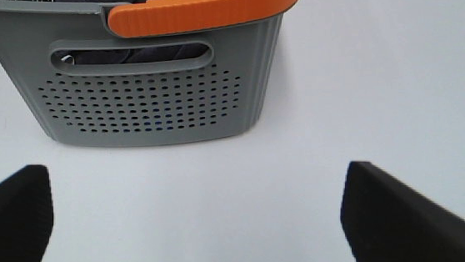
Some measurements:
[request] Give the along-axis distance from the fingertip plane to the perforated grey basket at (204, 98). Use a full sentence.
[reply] Along the gripper's pointing direction, the perforated grey basket lies ahead of the fingertips by 22.7 cm.
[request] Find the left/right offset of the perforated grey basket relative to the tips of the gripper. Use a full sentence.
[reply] Compared with the fingertips, the perforated grey basket sits off to the side by 1.0 cm right.
